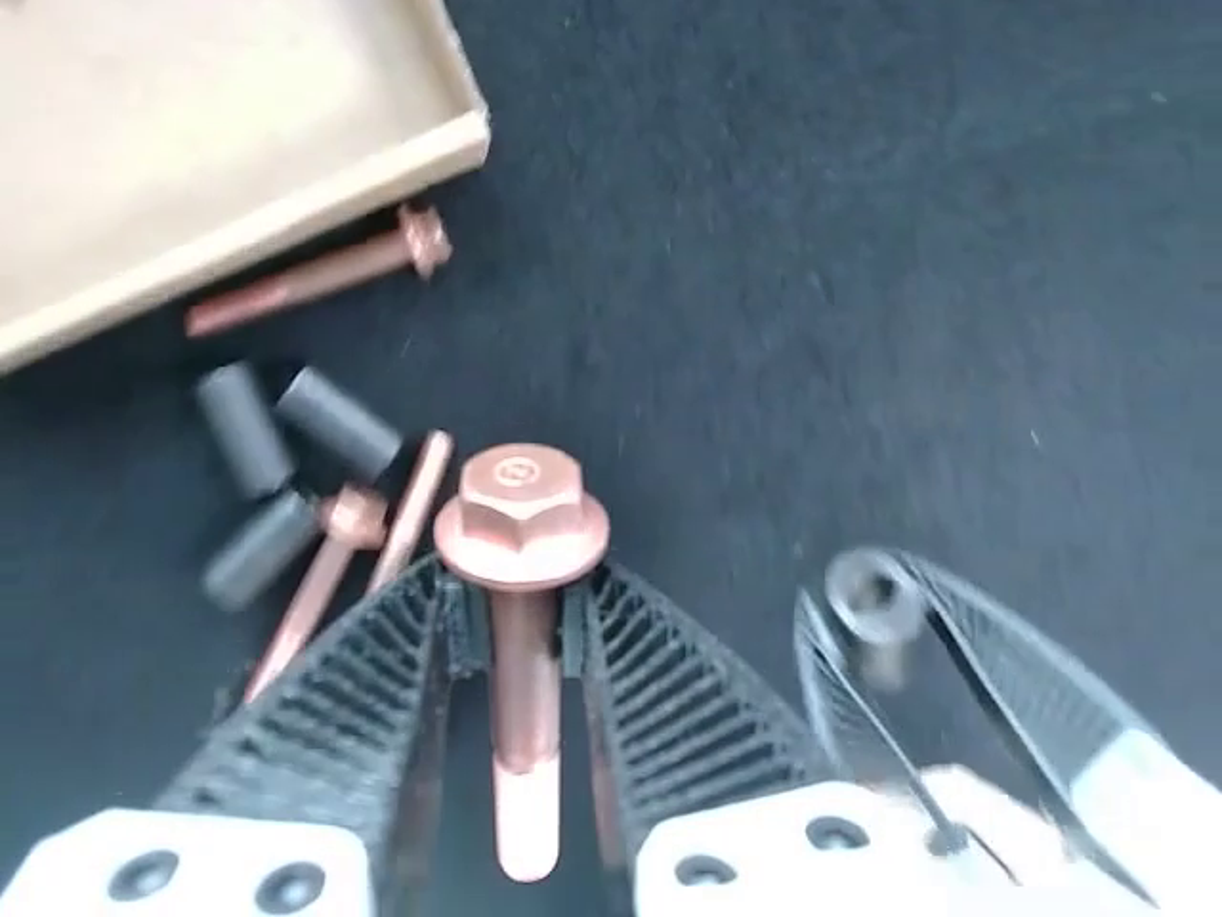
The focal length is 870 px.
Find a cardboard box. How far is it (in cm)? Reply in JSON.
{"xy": [188, 138], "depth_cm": 23.4}
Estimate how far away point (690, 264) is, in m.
0.264
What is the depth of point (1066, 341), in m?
0.286
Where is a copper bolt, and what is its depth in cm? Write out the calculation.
Location: (417, 243)
Edges: (236, 326), (443, 228)
Size in the image = √((443 − 236)² + (326 − 228)²) = 229 px
True size ≈ 6.5 cm
Depth = focal length × true size / size in the image = 870 × 6.5 / 229 = 24.7 cm
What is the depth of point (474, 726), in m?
0.265
